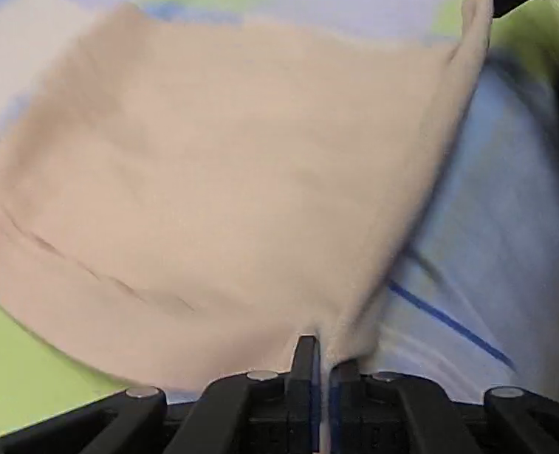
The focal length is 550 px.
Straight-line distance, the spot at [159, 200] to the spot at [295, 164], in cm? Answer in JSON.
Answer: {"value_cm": 6.9}
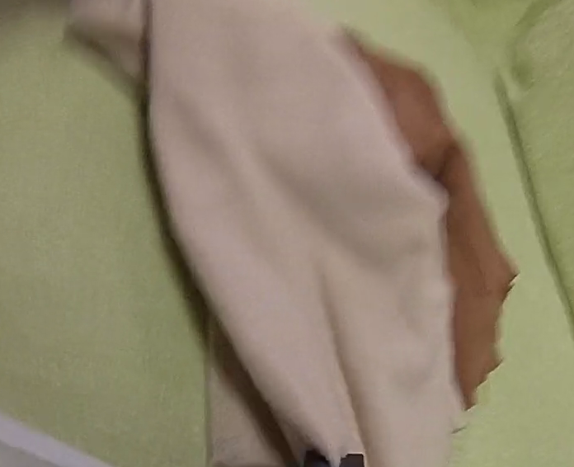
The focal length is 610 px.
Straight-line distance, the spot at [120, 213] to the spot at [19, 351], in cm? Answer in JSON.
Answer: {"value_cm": 6.9}
